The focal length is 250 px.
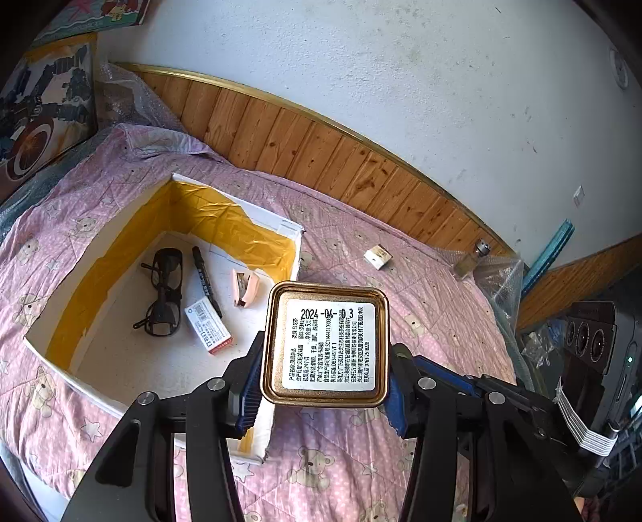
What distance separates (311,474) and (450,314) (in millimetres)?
587

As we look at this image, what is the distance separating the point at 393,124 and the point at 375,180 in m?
0.183

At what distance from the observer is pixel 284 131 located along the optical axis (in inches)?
23.10

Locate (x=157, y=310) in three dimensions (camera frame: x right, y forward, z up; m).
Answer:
(-0.206, 0.258, -0.048)

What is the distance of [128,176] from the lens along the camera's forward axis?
0.391 m

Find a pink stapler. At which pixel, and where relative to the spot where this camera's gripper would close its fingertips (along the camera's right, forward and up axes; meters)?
(246, 288), offset (-0.113, 0.232, 0.010)

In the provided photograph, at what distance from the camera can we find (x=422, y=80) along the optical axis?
47.8cm

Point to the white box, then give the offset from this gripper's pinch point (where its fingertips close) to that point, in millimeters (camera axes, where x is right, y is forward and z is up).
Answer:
(169, 382), offset (-180, 101, -95)

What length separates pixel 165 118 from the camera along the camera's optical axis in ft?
1.570

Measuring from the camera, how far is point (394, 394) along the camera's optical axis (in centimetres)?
7.9

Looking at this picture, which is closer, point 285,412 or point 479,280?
point 285,412

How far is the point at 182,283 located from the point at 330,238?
0.374m

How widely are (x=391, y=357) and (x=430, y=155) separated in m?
0.734

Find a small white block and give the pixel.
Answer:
(378, 257)

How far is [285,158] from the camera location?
0.643 metres

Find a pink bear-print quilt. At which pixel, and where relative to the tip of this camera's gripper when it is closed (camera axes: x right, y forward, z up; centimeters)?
[341,474], offset (2.7, 10.9, -22.7)

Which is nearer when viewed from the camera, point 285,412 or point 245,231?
point 285,412

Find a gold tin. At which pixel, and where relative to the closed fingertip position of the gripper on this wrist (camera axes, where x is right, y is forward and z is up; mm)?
(327, 341), offset (3, -44, 10)

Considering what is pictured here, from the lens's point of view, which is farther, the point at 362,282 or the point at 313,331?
the point at 362,282

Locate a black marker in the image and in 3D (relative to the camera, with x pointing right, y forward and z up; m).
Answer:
(207, 281), at (-0.169, 0.340, -0.014)

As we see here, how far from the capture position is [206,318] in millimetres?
293

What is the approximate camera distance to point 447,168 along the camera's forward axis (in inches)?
26.08

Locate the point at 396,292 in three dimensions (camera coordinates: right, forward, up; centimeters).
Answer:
(18.4, 58.2, -4.9)
